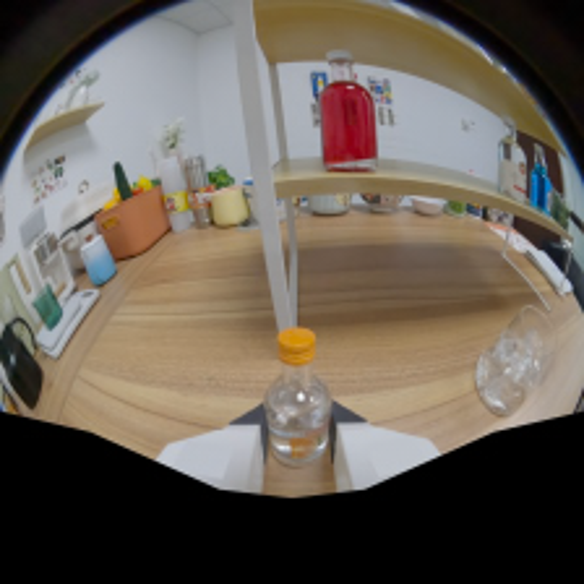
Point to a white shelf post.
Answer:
(272, 183)

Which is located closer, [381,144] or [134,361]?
[134,361]

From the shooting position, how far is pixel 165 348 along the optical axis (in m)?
0.236

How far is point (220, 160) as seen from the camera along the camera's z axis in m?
1.647

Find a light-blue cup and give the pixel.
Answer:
(97, 262)

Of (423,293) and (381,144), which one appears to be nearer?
(423,293)

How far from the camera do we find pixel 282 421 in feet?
0.322

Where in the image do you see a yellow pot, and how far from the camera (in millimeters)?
(230, 204), 502 millimeters

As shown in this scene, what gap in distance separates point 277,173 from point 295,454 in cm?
18.0

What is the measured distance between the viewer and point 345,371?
196 mm

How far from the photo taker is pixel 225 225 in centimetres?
53.2

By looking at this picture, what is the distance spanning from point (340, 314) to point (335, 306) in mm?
15

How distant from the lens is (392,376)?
0.603 ft

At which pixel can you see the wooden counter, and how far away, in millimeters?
(392, 301), 265 millimeters

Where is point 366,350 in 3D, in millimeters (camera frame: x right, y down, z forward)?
(73, 56, 212)

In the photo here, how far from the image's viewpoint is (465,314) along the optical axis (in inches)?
8.95

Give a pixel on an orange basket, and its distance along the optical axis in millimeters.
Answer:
(131, 222), 430 millimeters

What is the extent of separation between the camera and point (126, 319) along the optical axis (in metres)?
0.285

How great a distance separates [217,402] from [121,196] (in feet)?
1.683

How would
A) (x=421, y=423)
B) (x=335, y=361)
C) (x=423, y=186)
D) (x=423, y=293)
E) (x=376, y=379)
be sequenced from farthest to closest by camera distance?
(x=423, y=293) → (x=335, y=361) → (x=376, y=379) → (x=421, y=423) → (x=423, y=186)

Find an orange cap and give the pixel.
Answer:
(298,345)

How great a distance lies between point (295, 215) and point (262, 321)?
1.147 feet

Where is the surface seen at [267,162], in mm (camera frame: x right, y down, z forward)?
(-14, -71, 109)
